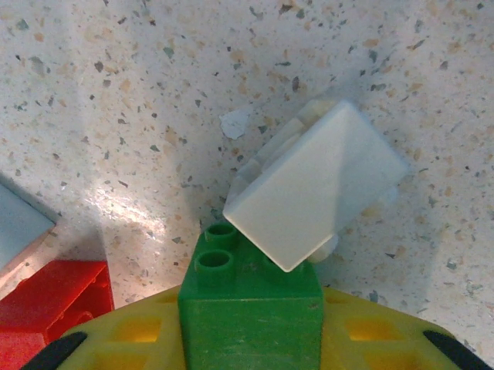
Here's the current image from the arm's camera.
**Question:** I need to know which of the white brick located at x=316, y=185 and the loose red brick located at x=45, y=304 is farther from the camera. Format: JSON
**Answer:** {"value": "loose red brick"}

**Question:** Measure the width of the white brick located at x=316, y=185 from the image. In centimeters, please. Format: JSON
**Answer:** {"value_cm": 3}

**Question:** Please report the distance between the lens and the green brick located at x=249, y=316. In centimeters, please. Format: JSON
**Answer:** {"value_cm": 7}

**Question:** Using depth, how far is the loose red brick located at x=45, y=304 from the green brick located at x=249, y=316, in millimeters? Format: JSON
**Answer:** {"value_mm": 55}

